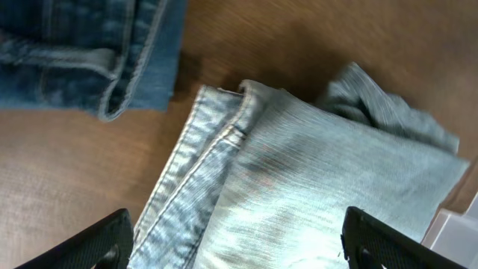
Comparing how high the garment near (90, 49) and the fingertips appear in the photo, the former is higher.
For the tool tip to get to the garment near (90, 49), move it 3.0 in left, 2.3 in up and 2.3 in forward.
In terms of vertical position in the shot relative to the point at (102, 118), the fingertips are further down.
